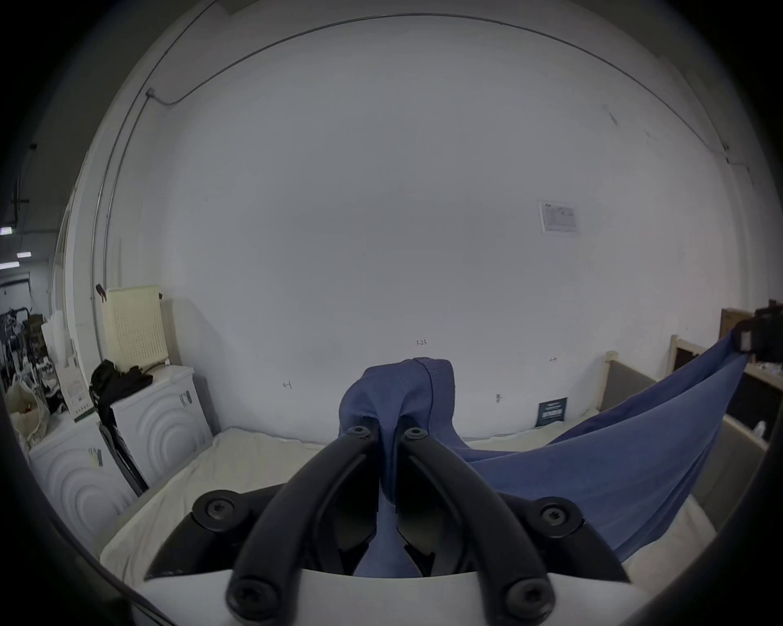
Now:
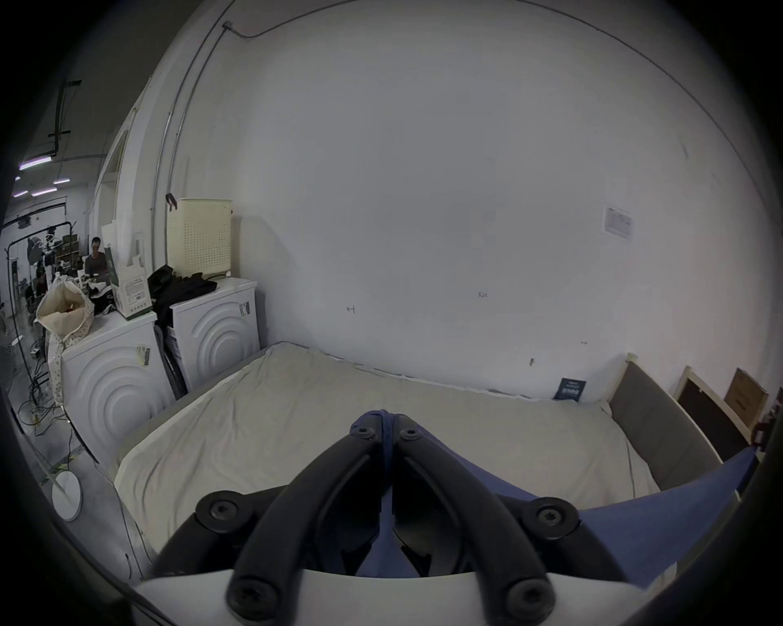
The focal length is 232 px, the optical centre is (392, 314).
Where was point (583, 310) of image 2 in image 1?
[543, 326]
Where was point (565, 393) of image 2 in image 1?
[546, 417]
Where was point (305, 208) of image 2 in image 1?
[223, 283]
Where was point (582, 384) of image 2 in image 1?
[564, 401]
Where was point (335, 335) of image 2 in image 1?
[279, 414]
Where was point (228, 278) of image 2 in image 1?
[165, 368]
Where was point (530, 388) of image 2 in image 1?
[505, 426]
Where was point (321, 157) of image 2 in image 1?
[230, 226]
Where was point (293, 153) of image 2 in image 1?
[206, 227]
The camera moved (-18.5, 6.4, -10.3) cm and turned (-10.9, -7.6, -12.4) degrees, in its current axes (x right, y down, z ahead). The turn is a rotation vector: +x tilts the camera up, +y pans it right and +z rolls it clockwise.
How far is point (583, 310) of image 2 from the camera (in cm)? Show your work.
In image 1: (543, 326)
Lens distortion: too large to triangulate
Depth ≈ 88.4 cm
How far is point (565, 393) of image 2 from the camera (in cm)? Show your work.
In image 1: (546, 417)
Lens distortion: too large to triangulate
Depth ≈ 100.4 cm
